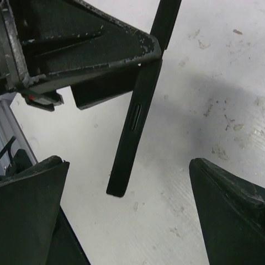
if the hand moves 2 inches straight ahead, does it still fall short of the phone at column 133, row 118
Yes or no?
no

